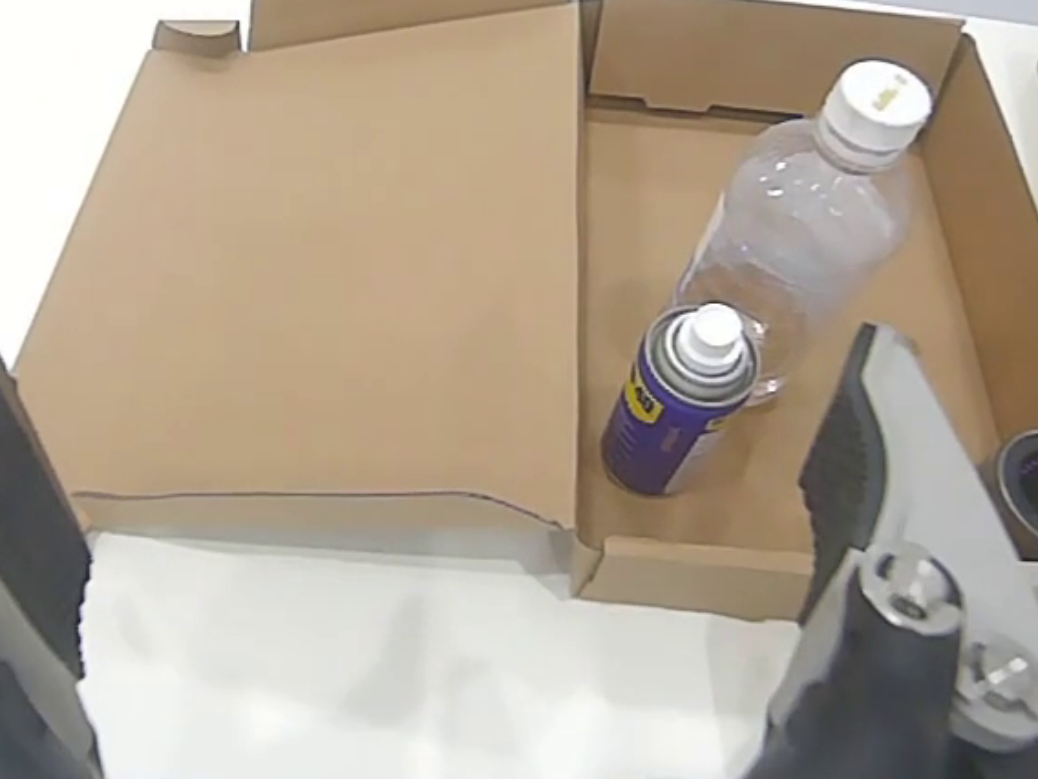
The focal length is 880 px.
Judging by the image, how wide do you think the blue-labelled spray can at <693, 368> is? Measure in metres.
0.038 metres
